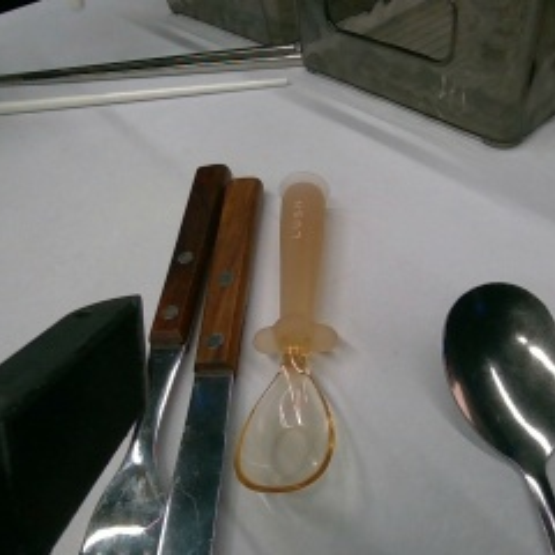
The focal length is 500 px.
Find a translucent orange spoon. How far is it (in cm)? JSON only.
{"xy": [285, 449], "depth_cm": 14.2}
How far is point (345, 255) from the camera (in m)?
0.194
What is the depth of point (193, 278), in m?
0.183
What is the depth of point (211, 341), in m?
0.163
